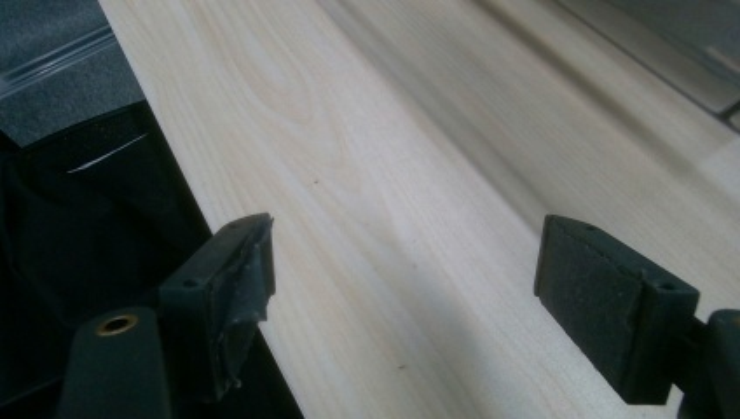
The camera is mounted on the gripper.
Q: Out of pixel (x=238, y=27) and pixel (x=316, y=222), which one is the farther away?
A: pixel (x=238, y=27)
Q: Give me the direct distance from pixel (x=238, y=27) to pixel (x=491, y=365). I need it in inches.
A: 8.2
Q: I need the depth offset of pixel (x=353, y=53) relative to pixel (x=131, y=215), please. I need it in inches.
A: -2.8
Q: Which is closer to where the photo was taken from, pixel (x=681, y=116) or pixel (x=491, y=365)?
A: pixel (x=491, y=365)
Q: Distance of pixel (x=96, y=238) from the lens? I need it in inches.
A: 9.8
